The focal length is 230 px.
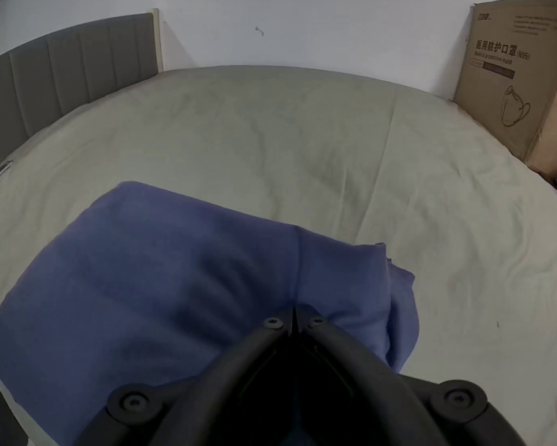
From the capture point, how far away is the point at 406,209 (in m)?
0.195

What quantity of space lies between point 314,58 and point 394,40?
14.41 inches

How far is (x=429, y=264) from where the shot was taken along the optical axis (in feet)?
0.499

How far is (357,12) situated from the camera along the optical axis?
62.7 cm

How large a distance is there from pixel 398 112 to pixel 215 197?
45.1 cm

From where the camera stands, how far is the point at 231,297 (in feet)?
0.433

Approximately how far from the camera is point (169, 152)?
0.881ft

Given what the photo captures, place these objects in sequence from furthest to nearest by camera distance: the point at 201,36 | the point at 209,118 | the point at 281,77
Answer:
the point at 201,36
the point at 281,77
the point at 209,118

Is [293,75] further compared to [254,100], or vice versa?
[293,75]

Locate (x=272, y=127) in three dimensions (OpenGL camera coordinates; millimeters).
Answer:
(-10, 139, -318)

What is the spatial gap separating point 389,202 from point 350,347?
0.170m

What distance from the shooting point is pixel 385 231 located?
0.177m

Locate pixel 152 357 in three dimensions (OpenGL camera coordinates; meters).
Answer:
(-0.072, -0.076, -0.104)

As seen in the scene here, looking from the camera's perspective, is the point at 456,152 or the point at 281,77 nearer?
the point at 456,152

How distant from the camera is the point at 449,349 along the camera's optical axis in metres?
0.105

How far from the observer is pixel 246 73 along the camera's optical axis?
69.2 cm

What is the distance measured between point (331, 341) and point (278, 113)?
0.372m

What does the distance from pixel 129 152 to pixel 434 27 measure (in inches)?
44.84

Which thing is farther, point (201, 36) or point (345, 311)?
point (201, 36)

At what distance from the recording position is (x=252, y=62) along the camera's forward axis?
2.958 ft

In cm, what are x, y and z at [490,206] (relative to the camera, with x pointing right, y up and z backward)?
(26.1, 1.6, -20.1)

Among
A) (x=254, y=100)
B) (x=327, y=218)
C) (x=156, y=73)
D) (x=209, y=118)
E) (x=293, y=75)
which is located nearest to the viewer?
(x=327, y=218)

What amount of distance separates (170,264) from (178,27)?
130.8 centimetres
